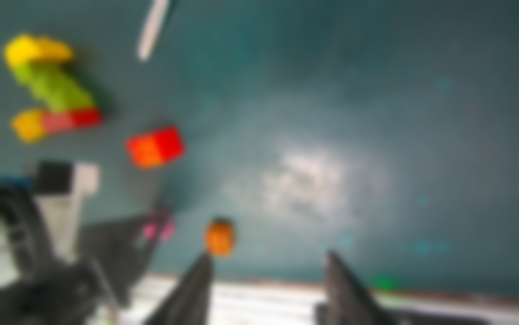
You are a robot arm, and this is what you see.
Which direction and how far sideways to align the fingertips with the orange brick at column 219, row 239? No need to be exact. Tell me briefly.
Probably 0.06 m to the left.
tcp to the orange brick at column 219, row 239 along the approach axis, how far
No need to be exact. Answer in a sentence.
The orange brick at column 219, row 239 is 0.11 m ahead.
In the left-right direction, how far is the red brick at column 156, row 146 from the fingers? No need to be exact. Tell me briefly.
Roughly 0.12 m to the left.
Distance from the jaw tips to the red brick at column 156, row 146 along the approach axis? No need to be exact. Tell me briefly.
Looks like 0.13 m.
